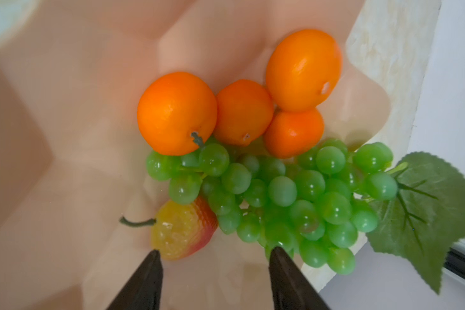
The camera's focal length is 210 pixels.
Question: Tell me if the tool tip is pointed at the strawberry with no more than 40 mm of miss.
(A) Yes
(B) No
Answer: A

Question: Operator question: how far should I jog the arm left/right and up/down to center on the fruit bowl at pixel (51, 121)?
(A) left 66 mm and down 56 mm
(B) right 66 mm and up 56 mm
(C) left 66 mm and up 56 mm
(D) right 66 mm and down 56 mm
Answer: C

